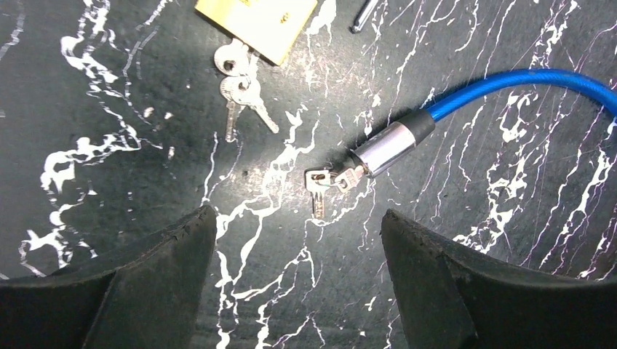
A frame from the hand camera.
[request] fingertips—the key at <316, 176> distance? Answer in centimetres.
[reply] It measures 8.9 cm.
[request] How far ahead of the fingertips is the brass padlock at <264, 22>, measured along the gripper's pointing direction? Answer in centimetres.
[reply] Roughly 10.5 cm.
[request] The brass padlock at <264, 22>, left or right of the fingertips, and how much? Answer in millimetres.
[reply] Around 20 mm to the left.
